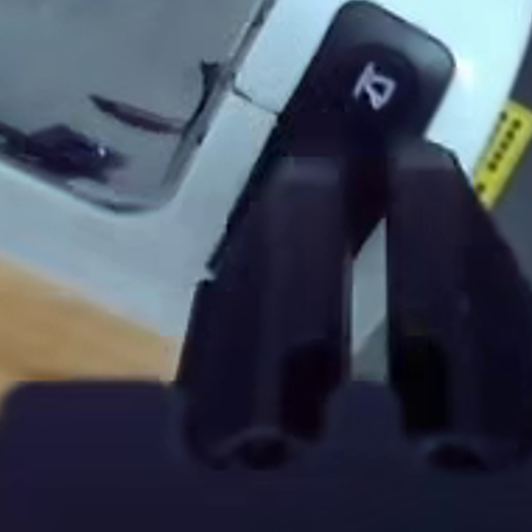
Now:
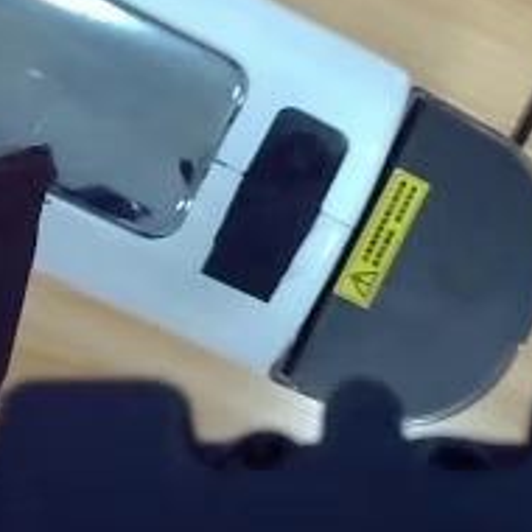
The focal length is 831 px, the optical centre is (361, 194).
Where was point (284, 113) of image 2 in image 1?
[349, 9]
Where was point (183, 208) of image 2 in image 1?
[178, 167]
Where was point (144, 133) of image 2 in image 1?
[114, 39]
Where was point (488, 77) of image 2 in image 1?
out of view
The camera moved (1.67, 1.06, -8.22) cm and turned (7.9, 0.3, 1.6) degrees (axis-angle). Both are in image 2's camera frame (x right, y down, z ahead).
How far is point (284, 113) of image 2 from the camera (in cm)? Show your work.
Same point in image 1: (349, 9)
Lens distortion: small
With the camera's turn undone = (349, 9) rotated by (-7.9, -0.3, -1.6) degrees = (341, 127)
Disparity in x = 341 - 284 = 57 px
Pixels from centre = 341 - 361 = -20 px
Depth = (focal length * move right - pixels from centre * move ahead) / disparity = (831 * 1.67 - (-20) * (-8.22)) / 57 = (1387.77 - 164.4) / 57 = 1223.37 / 57 = 21.5 cm
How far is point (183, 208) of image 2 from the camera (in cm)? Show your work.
Same point in image 1: (178, 167)
Lens distortion: small
With the camera's turn undone = (178, 167) rotated by (-7.9, -0.3, -1.6) degrees = (173, 287)
Disparity in y = 287 - 208 = 79 px
Pixels from centre = 287 - 194 = 93 px
Depth = (focal length * move down - pixels from centre * move ahead) / disparity = (831 * 1.06 - 93 * (-8.22)) / 79 = (880.86 - (-764.46)) / 79 = 1645.32 / 79 = 20.8 cm
